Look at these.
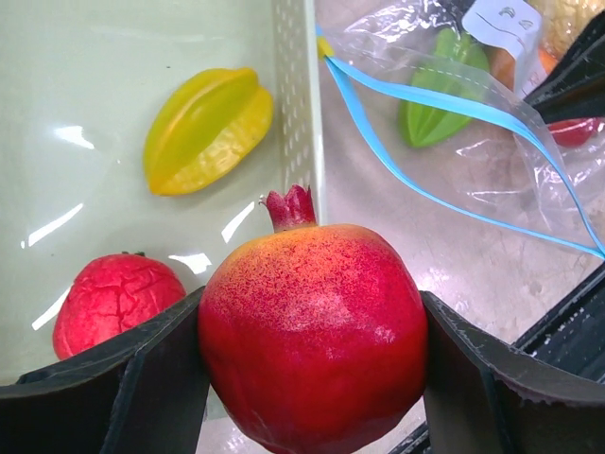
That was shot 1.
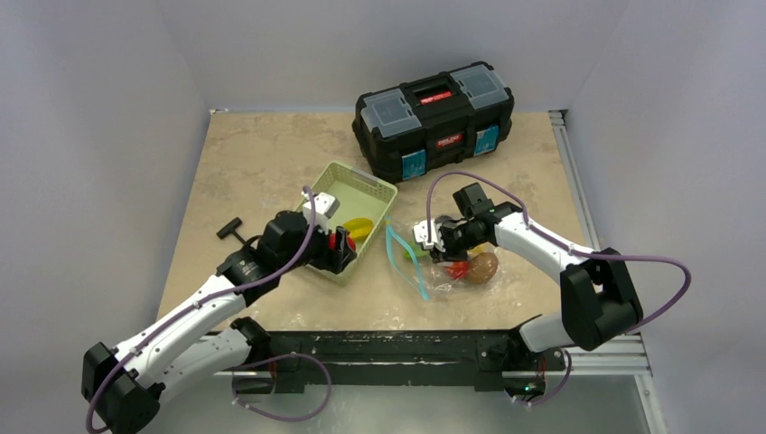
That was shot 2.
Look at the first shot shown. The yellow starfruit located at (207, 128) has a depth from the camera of 9.6 in.
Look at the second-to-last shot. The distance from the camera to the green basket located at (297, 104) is 9.8 in.
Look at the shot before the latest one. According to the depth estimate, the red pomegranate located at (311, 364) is 3.8 in from the camera.
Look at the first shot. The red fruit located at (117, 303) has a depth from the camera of 8.3 in.
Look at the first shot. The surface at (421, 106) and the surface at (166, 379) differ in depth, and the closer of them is the surface at (166, 379).
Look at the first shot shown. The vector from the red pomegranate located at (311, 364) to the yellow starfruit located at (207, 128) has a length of 7.2 in.
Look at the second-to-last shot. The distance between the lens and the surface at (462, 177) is 13.1 in.
